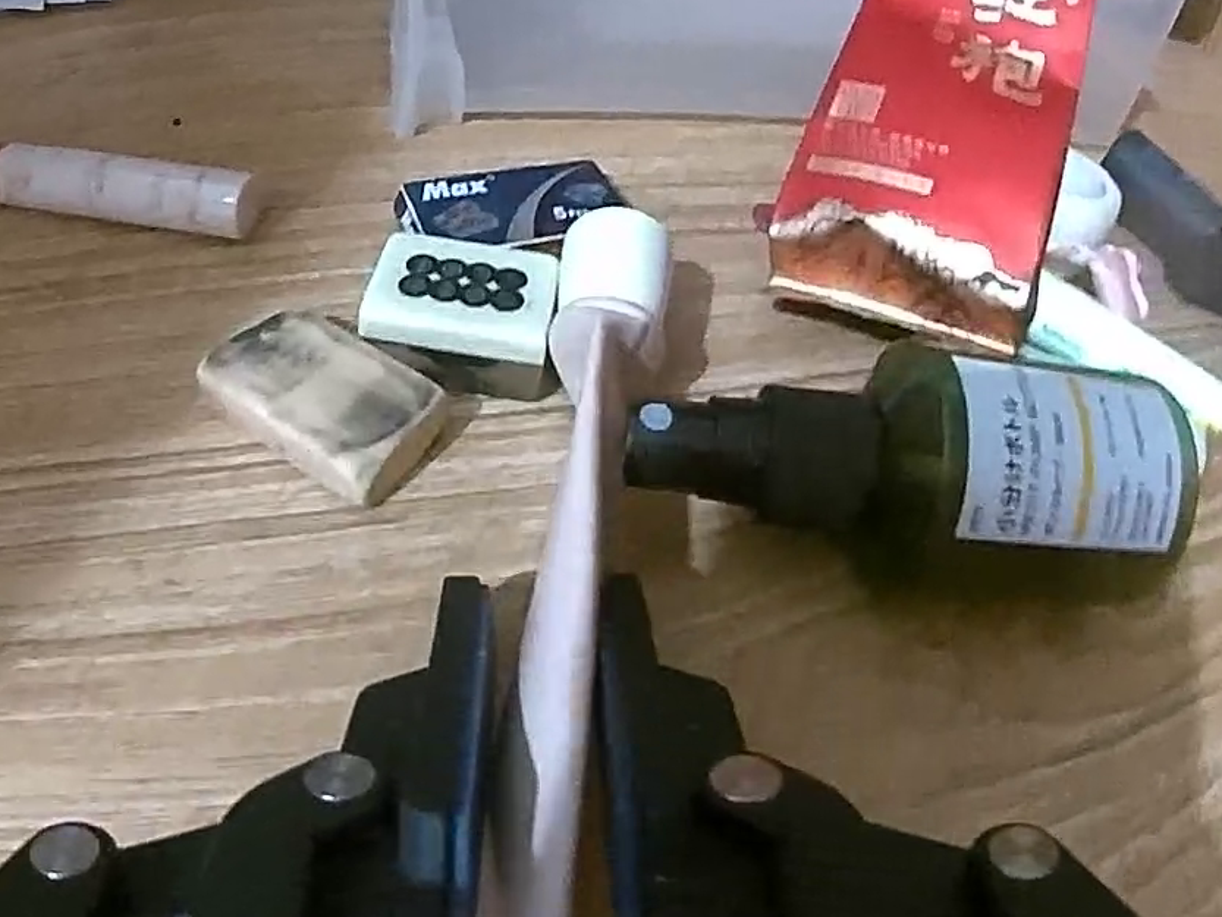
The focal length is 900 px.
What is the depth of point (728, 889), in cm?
6.7
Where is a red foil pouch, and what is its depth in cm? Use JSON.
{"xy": [951, 90], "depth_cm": 16.9}
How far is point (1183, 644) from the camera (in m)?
0.139
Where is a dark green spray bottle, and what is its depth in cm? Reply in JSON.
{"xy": [958, 464], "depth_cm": 11.6}
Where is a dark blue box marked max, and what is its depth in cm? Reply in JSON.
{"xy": [511, 200], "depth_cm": 19.7}
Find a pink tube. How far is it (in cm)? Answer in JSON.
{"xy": [580, 545], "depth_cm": 11.5}
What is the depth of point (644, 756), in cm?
8.3
